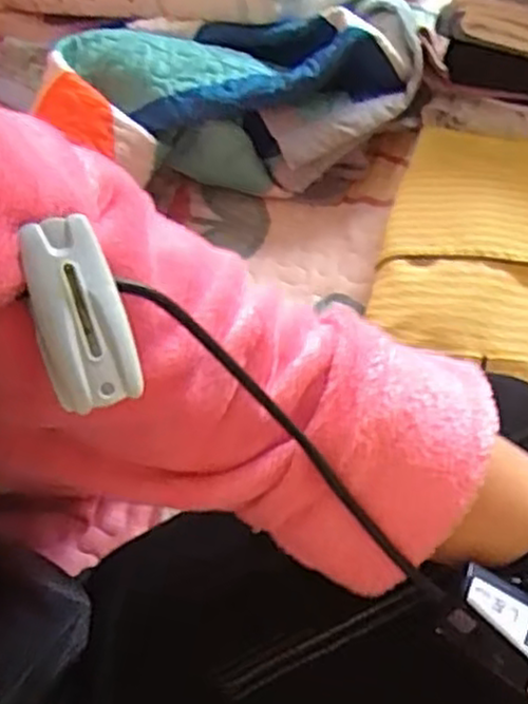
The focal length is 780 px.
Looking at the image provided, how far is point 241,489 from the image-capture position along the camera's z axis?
32.2 centimetres

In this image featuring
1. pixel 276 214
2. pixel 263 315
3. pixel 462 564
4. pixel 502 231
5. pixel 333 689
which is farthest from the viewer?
pixel 276 214

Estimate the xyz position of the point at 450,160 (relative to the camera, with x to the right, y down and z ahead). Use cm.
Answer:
(15.4, -15.8, 64.0)

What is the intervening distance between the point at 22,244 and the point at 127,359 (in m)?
0.046

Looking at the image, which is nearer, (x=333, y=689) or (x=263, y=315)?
(x=263, y=315)

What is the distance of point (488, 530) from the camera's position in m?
0.336

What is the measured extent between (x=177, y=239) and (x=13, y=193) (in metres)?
0.071

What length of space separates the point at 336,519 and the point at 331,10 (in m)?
0.483

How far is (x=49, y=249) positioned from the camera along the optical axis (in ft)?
0.788

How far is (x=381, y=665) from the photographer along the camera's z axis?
428 mm

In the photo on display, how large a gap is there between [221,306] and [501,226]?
0.348m

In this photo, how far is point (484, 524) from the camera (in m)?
0.336

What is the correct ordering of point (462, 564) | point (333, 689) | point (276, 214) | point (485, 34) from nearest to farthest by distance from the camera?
point (462, 564)
point (333, 689)
point (485, 34)
point (276, 214)

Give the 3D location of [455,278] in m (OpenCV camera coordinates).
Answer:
(0.138, -0.053, 0.556)

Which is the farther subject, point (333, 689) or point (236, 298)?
point (333, 689)

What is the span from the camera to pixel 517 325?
0.533m

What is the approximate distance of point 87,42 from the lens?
66.1 cm

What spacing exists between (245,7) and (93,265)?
52.4 centimetres

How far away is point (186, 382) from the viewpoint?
281 millimetres

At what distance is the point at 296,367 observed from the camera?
1.038 ft

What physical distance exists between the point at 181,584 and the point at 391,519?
0.582 feet

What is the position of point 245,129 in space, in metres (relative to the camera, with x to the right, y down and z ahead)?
(-0.015, -0.185, 0.653)

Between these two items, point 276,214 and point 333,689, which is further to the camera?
point 276,214
